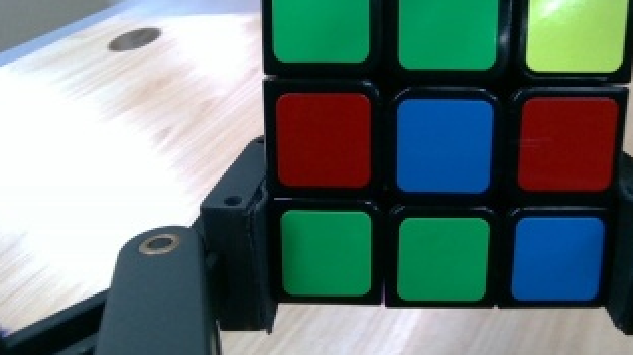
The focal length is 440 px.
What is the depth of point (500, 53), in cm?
7.2
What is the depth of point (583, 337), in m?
0.159
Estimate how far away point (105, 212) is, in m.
0.238
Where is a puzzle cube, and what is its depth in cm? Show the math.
Pixel: (446, 128)
Edge pixels: (267, 128), (621, 128)
Size in the image = 621 - 267 = 354 px
Real size ≈ 6.0 cm
Distance = focal length * real size / size in the image = 440 * 6.0 / 354 = 7.5 cm
